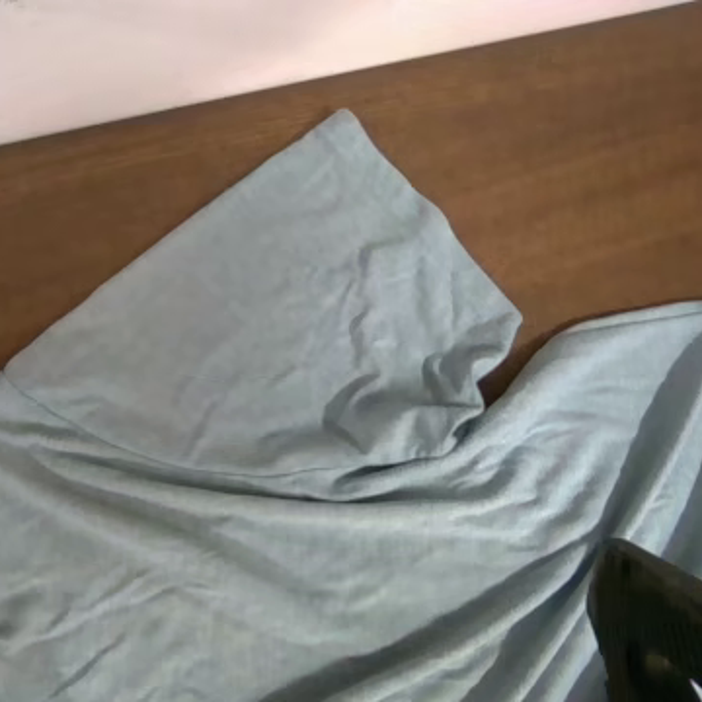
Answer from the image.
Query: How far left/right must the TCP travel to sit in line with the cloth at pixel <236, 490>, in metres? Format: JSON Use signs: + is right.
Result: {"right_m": -0.024}
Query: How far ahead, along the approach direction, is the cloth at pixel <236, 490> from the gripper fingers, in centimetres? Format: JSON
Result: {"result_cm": 17.4}
